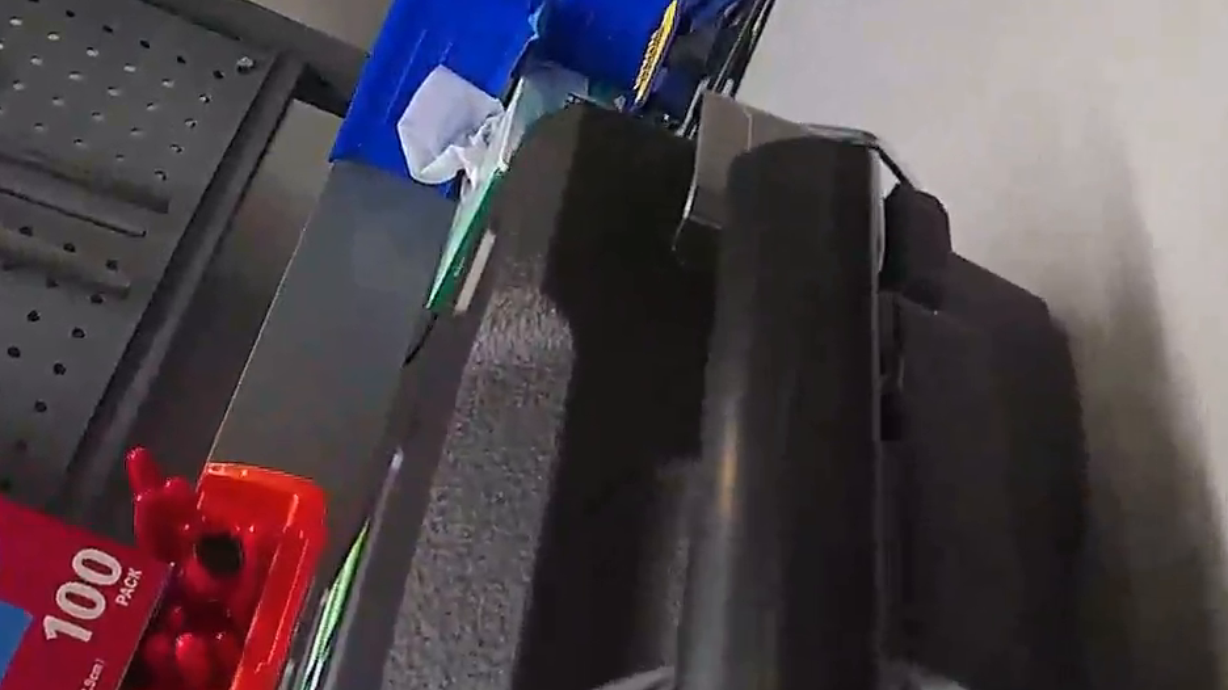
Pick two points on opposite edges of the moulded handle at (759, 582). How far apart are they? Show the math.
True span ≈ 2.0 cm
Endpoints: (684, 582), (880, 582)
Span in pixels = 880 - 684 = 196 px
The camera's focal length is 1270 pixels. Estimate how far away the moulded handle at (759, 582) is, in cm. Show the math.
Depth = focal length × true span / span in pixels = 1270 × 2.0 / 196 = 13.0 cm
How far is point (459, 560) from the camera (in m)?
0.16
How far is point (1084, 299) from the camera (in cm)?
25.6
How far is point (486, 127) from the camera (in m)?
0.76
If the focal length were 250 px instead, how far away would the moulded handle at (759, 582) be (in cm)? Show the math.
Depth = focal length × true span / span in pixels = 250 × 2.0 / 196 = 2.6 cm
